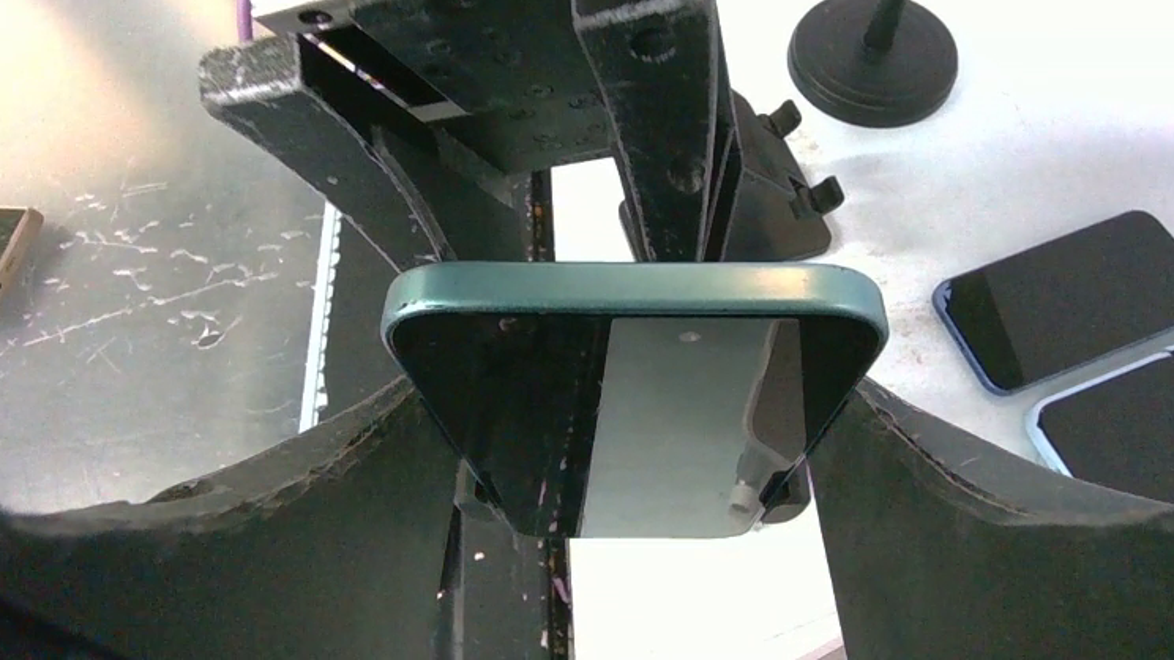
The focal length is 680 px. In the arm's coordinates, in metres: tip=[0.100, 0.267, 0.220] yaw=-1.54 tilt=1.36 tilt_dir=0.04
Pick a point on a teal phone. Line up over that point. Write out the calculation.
Teal phone: pixel (633, 384)
Where the gripper would land: (654, 514)
Error right in the image ≈ 0.002 m
Error up in the image ≈ -0.019 m, after correcting for the viewing angle (in raw pixels, the point is above the landing spot)
Image right, in the arm's axes = (cos(yaw), sin(yaw)) = (cos(-1.54), sin(-1.54)) = (0.031, -1.000)
Image up, in the arm's axes = (-sin(yaw), cos(yaw)) = (1.000, 0.031)
Move = error right × image right + error up × image up = 0.002 × (0.031, -1.000) + (-0.019) × (1.000, 0.031) = (-0.019, -0.003) m
New position = tip + move = (0.100, 0.267) + (-0.019, -0.003) = (0.081, 0.264) m
Distance to move = √((-0.019)² + (-0.003)²) = 0.019 m
Lined up before the move (within 0.02 m)? 0.019 < 0.02, so yes
